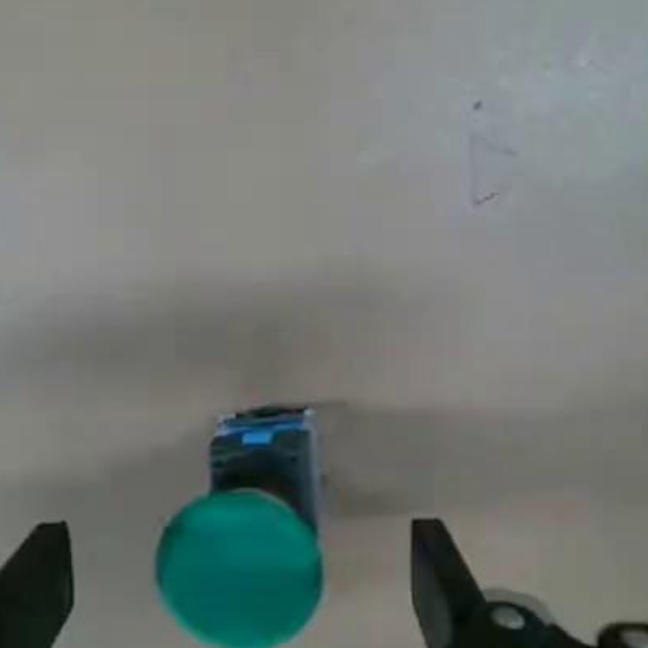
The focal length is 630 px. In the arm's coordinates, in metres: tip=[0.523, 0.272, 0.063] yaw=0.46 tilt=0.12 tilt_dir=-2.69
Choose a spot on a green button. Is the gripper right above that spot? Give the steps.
Green button: pixel (238, 564)
Spot straight below the gripper: (246, 528)
Error right in the image ~ 0.001 m
Error up in the image ~ 0.000 m
Image right, in the arm's axes = (cos(yaw), sin(yaw)) = (cos(0.46), sin(0.46)) = (0.896, 0.444)
Image up, in the arm's axes = (-sin(yaw), cos(yaw)) = (-0.444, 0.896)
Move = error right * image right + error up * image up = 0.001 * (0.896, 0.444) + 0.000 * (-0.444, 0.896) = (0.001, 0.000) m
New position = tip + move = (0.523, 0.272) + (0.001, 0.000) = (0.524, 0.272) m
Distance to move = sqrt(0.001**2 + 0.000**2) = 0.001 m
Lined up (within 0.02 m)? 0.001 < 0.02, so yes
